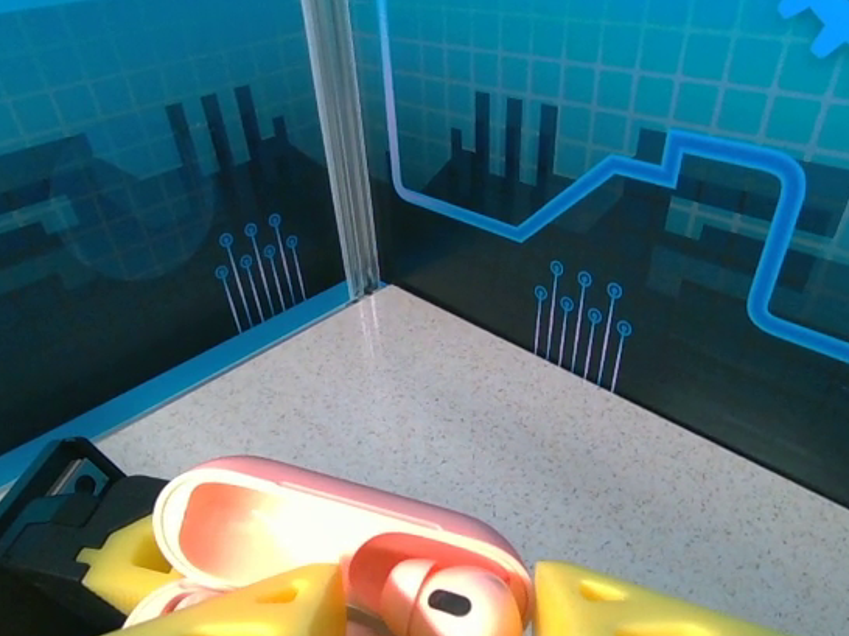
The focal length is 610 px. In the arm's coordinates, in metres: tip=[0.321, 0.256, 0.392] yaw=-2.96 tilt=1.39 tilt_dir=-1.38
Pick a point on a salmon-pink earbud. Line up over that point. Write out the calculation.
Salmon-pink earbud: at (450, 611)
Where the gripper would land: (434, 593)
Offset right in the image ≈ 0.002 m
Offset up in the image ≈ -0.005 m
Image right, in the arm's axes = (cos(yaw), sin(yaw)) = (cos(-2.96), sin(-2.96)) = (-0.984, -0.181)
Image up, in the arm's axes = (-sin(yaw), cos(yaw)) = (0.181, -0.984)
Move = offset right · image right + offset up · image up = 0.002 · (-0.984, -0.181) + (-0.005) · (0.181, -0.984) = (-0.003, 0.005) m
Target = tip + move = (0.321, 0.256) + (-0.003, 0.005) = (0.318, 0.261) m
Length of the move = √((-0.003)² + 0.005²) = 0.006 m
Already lined up (within 0.02 m)? 0.006 < 0.02, so yes
